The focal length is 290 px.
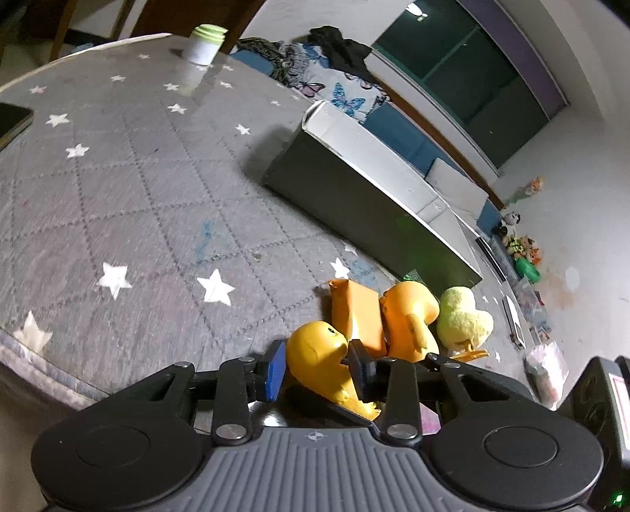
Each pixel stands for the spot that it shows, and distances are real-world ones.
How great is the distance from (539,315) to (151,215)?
2.271m

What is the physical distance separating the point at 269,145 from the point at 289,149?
110 mm

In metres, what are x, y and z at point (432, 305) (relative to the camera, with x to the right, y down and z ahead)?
(0.099, 0.025, 0.237)

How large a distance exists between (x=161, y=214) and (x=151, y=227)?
0.052 ft

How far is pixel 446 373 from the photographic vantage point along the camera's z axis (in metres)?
0.086

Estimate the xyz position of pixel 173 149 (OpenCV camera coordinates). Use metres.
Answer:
(-0.132, -0.116, 0.225)

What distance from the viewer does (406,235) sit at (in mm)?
290

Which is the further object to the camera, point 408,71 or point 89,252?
point 408,71

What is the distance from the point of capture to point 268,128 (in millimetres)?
368

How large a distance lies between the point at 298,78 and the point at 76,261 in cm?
158.5

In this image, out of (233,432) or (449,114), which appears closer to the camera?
(233,432)

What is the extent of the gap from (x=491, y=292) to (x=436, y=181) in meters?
1.647

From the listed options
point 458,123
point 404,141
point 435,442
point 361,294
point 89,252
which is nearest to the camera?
point 435,442

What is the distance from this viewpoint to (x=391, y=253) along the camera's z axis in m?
0.312

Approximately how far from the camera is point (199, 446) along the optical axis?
0.170ft

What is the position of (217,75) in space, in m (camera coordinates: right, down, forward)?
(-0.171, -0.344, 0.393)

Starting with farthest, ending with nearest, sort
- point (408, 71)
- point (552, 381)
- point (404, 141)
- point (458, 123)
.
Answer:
point (458, 123)
point (408, 71)
point (404, 141)
point (552, 381)

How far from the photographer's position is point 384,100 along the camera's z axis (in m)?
1.557

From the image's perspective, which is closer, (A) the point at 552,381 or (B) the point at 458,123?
(A) the point at 552,381

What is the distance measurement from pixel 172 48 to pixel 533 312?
7.704 ft

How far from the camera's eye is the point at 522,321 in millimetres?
682

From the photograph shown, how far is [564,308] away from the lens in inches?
63.40

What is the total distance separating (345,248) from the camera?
0.978 ft
